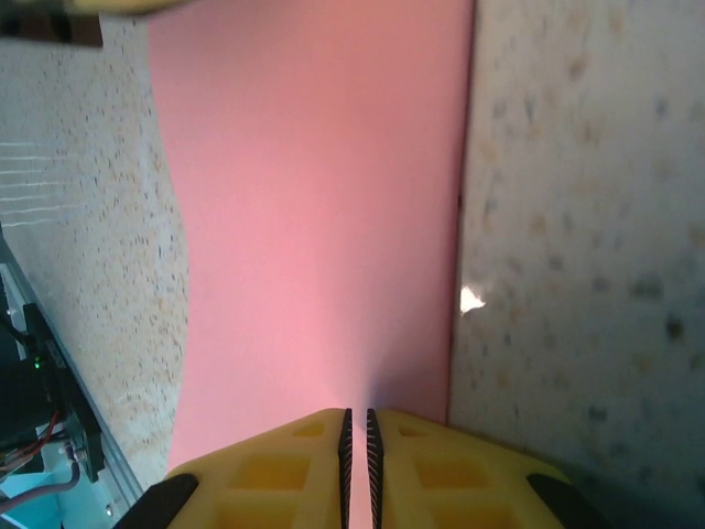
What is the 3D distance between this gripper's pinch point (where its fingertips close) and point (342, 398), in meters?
0.010

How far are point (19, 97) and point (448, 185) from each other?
34.3 centimetres

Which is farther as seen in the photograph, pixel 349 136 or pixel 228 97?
pixel 228 97

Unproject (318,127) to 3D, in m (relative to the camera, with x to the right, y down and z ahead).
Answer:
(-0.007, -0.029, 0.087)

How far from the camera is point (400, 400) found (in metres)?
0.088

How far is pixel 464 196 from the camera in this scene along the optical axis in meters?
0.069

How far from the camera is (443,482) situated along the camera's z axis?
0.071m

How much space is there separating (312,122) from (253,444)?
0.203 feet

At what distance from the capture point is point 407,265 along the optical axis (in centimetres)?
7.9

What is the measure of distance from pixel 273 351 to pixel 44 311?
40.5 cm

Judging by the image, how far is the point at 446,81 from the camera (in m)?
0.066

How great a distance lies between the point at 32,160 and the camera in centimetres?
30.4

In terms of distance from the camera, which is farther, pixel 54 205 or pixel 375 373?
pixel 54 205

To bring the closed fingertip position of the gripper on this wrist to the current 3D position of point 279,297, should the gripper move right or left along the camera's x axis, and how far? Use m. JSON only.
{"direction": "left", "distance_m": 0.020}

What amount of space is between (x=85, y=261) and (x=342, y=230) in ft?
0.755

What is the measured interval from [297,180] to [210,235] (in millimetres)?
49

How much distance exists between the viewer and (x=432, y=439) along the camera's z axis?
0.074 meters

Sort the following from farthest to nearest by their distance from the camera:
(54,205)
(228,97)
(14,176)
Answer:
(14,176) → (54,205) → (228,97)

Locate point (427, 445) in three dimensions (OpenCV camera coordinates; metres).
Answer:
(0.012, 0.030, 0.072)

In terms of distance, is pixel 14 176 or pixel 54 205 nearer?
pixel 54 205

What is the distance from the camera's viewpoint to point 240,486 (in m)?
0.064

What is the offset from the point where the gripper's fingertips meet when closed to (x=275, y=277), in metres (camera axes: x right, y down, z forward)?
(-0.021, -0.033, 0.017)

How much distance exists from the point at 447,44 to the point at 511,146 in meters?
0.018

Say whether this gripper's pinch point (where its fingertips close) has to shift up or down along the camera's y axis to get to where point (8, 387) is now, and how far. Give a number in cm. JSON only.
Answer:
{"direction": "down", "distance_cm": 6.5}

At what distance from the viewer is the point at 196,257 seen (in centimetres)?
14.2

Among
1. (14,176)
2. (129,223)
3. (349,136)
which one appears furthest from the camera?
(14,176)

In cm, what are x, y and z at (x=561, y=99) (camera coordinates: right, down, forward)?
(2.7, -2.2, 5.6)
